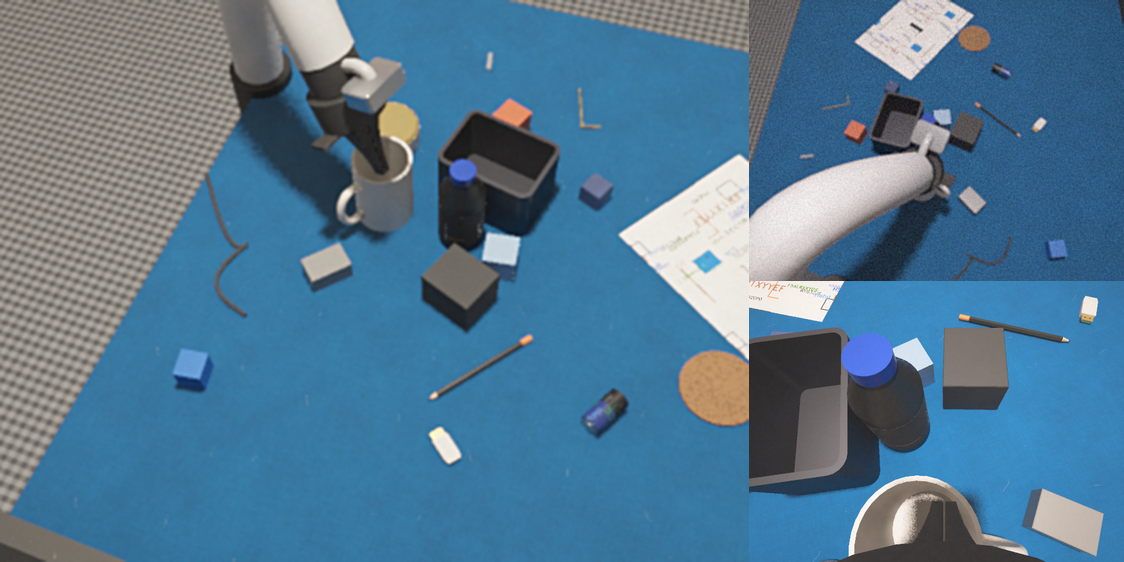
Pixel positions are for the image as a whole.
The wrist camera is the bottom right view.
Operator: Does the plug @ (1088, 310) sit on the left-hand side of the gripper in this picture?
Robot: nope
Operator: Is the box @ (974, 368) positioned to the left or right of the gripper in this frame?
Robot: right
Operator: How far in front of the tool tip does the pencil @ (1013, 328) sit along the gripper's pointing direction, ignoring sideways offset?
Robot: 18.8 cm
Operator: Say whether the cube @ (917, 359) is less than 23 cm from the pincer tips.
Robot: yep
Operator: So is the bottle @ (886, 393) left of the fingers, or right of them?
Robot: left
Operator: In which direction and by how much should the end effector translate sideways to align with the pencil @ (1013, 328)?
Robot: 8.9 cm to the right
